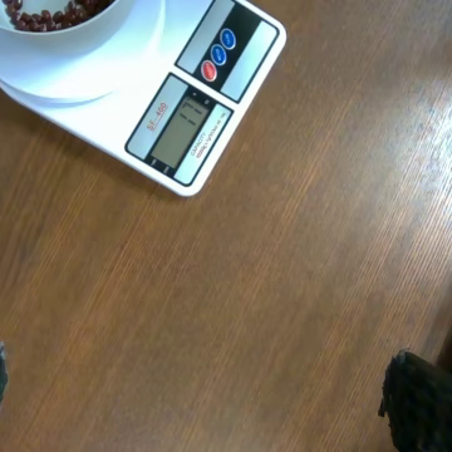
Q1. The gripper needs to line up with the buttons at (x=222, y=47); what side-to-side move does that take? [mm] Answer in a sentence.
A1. Measured left/right from the fingertips, the buttons at (x=222, y=47) sits 16 millimetres right.

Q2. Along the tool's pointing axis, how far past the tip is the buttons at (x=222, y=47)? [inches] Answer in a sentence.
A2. Measured along the approach axis, the fingertips are short of the buttons at (x=222, y=47) by 10.3 inches.

